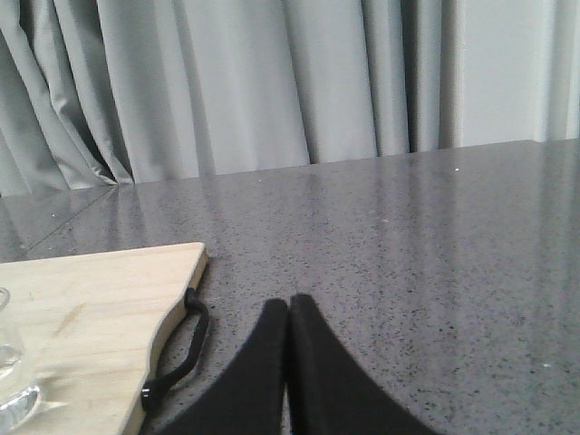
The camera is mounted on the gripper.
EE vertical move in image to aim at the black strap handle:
down
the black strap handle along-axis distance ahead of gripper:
9.2 centimeters
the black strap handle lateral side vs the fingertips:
left
